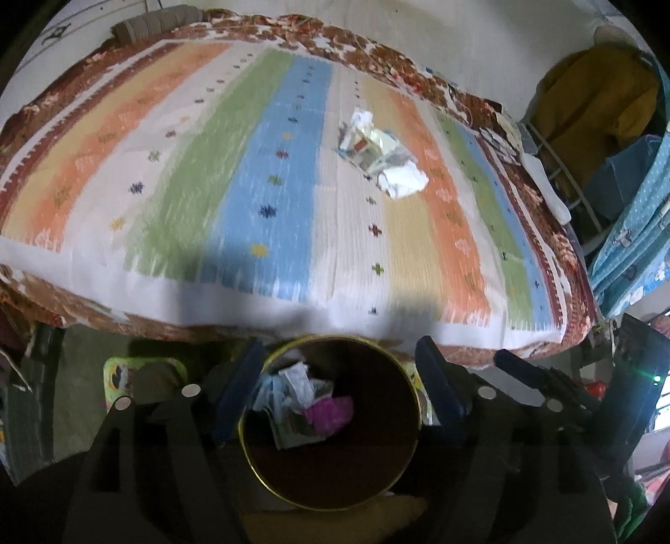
- the spot at <237, 78> depth value: 425 mm
- the spot at <382, 450> depth: 338 mm
- crumpled white paper (x, y): <404, 180>
